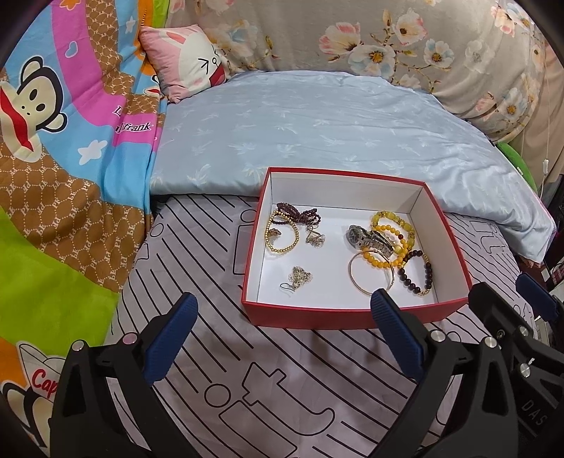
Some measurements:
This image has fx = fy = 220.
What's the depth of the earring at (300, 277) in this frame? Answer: About 241 millimetres.
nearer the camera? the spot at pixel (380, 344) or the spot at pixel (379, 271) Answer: The spot at pixel (380, 344).
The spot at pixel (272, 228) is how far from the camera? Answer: About 289 millimetres.
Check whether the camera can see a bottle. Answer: No.
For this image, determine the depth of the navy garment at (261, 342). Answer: Navy garment not visible.
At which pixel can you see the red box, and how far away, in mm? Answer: (353, 315), 159 millimetres
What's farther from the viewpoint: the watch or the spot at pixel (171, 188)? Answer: The spot at pixel (171, 188).
